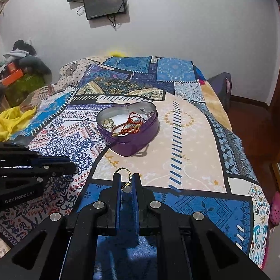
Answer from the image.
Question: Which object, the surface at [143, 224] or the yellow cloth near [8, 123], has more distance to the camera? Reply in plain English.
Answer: Probably the yellow cloth near [8, 123].

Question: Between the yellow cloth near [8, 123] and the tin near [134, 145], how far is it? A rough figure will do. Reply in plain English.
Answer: Looks like 68 centimetres.

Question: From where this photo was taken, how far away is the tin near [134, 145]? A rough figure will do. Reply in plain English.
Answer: It's 18 centimetres away.

